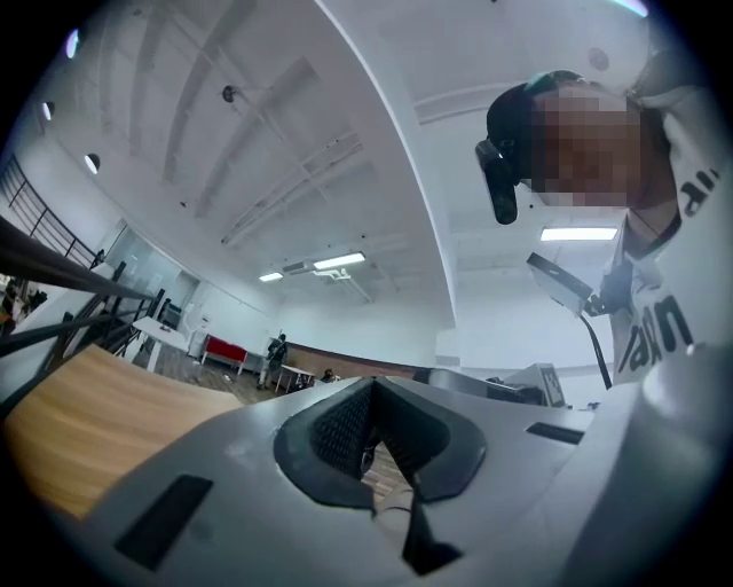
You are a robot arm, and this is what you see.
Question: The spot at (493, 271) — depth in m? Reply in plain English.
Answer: The camera is 2.73 meters from the spot at (493, 271).

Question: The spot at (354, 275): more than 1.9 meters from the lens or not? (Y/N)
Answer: Y

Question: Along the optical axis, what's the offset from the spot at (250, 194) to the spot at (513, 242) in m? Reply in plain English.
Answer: Roughly -0.44 meters.

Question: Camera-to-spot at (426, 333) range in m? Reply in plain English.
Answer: I'd estimate 3.29 meters.

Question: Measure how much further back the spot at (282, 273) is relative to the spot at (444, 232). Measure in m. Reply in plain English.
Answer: 1.94 meters more distance.

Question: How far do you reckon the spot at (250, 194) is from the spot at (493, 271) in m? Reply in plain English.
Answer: About 4.84 meters apart.

